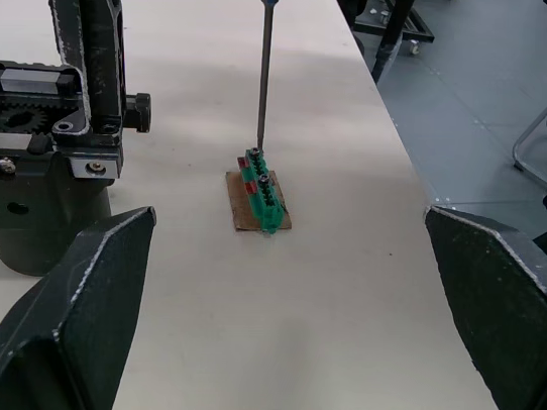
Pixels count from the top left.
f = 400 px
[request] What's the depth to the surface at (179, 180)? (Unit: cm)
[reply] 20.7 centimetres from the camera.
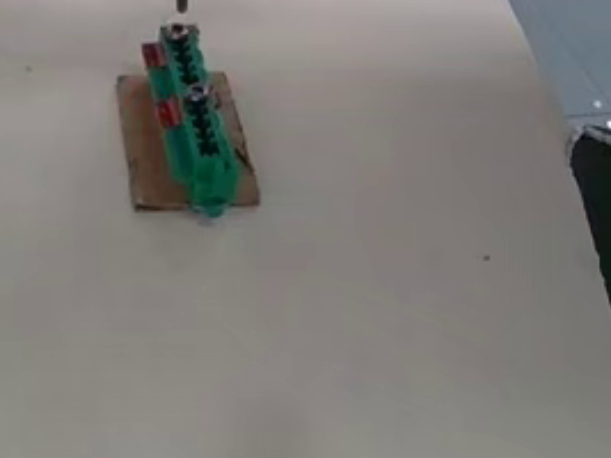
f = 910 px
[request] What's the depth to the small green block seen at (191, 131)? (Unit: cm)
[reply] 18.8 centimetres from the camera.
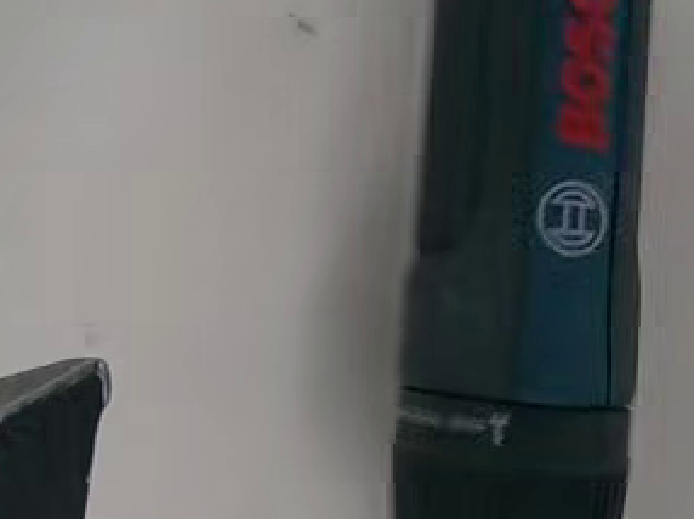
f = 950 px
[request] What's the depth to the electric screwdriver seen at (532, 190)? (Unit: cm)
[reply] 14.0 centimetres from the camera.
